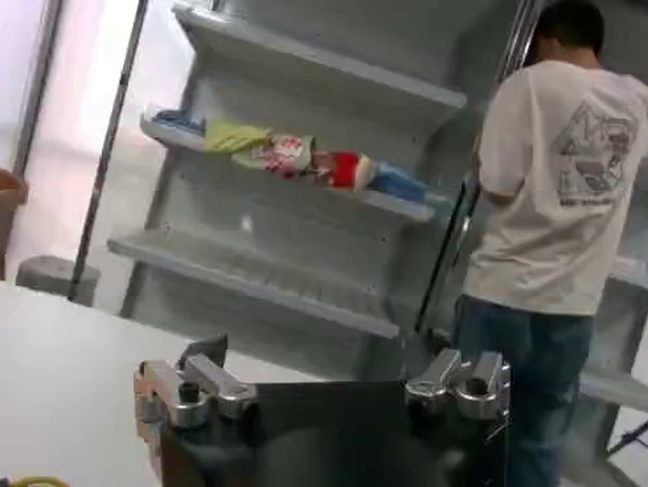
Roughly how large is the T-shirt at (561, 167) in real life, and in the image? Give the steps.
True span: about 60.9 cm
Edge pixels: (501, 303), (605, 70)
Apparent span = sqrt((605 - 501)^2 + (303 - 70)^2) = 255 px
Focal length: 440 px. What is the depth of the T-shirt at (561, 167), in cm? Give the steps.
Depth = focal length * true span / apparent span = 440 * 60.9 / 255 = 105.1 cm
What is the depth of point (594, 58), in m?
1.110
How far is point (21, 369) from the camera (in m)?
0.411
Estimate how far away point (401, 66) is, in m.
1.586
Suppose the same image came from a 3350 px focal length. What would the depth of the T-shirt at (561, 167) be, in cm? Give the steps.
Depth = focal length * true span / apparent span = 3350 * 60.9 / 255 = 800.1 cm
